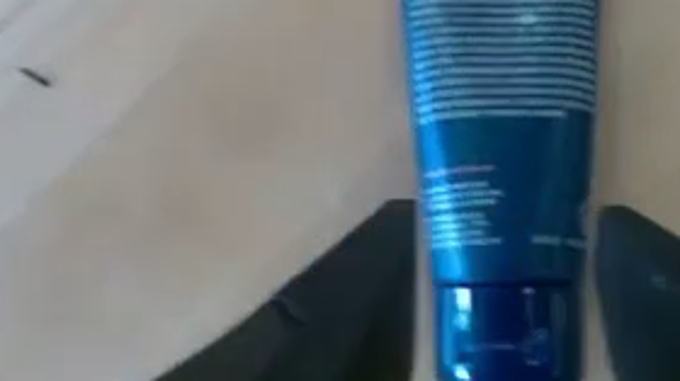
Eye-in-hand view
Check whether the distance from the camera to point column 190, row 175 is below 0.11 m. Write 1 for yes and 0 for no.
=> 0
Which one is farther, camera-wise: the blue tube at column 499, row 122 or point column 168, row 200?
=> Point column 168, row 200 is the farther one.
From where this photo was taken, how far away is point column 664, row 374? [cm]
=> Somewhere near 8.1 cm.
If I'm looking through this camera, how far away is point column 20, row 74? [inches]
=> Maybe 6.8 in.
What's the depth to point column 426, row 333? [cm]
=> Maybe 16.6 cm.
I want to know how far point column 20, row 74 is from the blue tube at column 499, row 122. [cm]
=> Best guess: 10.2 cm.
